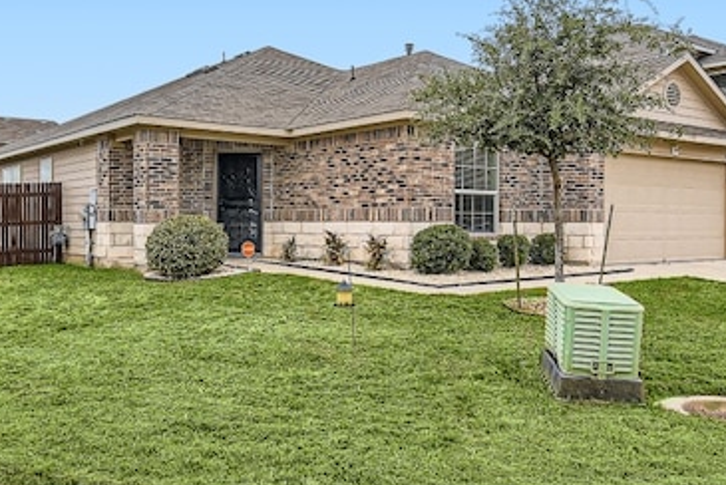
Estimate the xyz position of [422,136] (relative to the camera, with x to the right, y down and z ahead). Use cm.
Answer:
(109, -204, 1352)

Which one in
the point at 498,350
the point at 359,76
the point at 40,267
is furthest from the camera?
the point at 359,76

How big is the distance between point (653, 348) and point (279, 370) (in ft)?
13.9

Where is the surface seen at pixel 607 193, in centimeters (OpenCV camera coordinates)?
(533, -109, 1636)

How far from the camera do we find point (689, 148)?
59.9ft

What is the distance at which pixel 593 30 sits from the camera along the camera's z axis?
967cm

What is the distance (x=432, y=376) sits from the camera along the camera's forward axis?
6466mm

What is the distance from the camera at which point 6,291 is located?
11663mm

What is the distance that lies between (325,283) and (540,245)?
5.64 m

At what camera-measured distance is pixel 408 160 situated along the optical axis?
13.7 meters

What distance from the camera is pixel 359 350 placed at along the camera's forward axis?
7281 millimetres

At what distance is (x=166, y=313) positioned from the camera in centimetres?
930

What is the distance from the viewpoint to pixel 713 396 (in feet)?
21.8

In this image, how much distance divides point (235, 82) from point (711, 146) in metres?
11.9

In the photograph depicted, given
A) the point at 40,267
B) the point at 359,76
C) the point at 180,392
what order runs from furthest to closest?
the point at 359,76 > the point at 40,267 > the point at 180,392

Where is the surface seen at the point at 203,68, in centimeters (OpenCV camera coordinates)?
(-468, -512, 1976)

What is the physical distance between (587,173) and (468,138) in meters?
6.58

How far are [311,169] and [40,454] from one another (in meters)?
11.6

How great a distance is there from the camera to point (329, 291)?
10.9 meters

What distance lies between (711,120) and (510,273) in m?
8.52

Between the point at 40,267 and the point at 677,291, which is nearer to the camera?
the point at 677,291

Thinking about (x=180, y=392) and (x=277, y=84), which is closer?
(x=180, y=392)

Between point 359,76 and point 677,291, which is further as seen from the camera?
point 359,76
